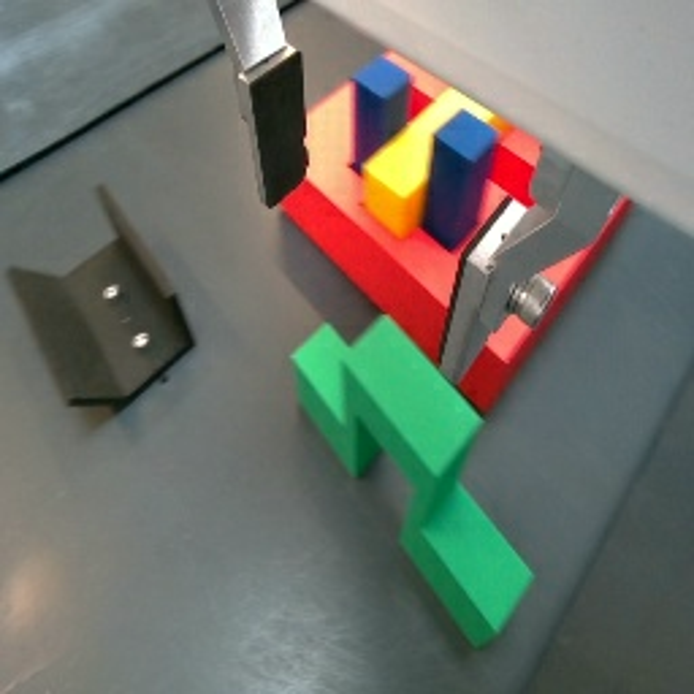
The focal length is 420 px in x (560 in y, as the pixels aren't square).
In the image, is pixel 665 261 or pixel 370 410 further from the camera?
pixel 665 261

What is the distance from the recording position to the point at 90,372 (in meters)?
0.30

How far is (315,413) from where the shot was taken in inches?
11.26

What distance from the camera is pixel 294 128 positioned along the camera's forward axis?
0.16 m

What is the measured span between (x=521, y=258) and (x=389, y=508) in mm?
192

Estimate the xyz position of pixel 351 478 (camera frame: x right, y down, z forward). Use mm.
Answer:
(8, 66, 281)

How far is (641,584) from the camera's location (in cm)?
22.1

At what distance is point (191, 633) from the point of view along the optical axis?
24.3 cm

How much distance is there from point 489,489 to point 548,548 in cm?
4.2

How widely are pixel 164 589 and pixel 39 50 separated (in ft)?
1.41

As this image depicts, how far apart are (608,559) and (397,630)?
0.410 ft

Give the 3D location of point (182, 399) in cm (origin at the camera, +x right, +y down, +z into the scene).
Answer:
(-11.4, 2.9, 30.9)

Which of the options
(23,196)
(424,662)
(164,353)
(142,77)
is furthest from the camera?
(142,77)

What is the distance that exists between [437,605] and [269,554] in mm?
103

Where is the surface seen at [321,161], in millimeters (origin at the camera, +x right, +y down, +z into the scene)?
(-14, -111, 338)

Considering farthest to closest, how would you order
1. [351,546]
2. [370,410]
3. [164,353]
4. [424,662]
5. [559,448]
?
[164,353] > [559,448] > [351,546] > [424,662] > [370,410]

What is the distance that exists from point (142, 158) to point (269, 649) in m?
0.37

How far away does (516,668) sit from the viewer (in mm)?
232

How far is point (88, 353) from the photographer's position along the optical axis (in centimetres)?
30.8

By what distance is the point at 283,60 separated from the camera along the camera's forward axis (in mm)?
144

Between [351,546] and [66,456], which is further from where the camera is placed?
[66,456]

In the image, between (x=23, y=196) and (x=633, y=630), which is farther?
(x=23, y=196)

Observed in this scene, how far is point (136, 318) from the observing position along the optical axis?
0.34 metres
